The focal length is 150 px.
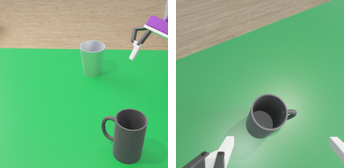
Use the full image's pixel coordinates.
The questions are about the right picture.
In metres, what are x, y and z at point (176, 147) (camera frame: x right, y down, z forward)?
(-0.182, 0.138, 0.336)

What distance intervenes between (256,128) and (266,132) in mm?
20

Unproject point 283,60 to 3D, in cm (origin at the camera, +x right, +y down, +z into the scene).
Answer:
(7.5, -7.7, 49.3)

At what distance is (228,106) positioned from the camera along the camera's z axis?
0.396 m

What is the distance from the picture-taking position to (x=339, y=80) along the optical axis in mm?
495

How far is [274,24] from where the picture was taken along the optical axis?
0.560 meters

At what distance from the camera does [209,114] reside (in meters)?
0.379

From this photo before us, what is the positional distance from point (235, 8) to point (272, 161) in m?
1.461

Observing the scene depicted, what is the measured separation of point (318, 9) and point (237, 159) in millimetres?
640

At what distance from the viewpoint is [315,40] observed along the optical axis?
1.833 ft

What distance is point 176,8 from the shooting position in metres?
1.349

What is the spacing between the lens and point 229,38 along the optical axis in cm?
129.9

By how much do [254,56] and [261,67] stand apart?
0.043 metres

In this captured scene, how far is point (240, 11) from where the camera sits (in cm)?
146.8

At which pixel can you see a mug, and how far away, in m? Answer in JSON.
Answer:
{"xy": [267, 115], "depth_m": 0.398}
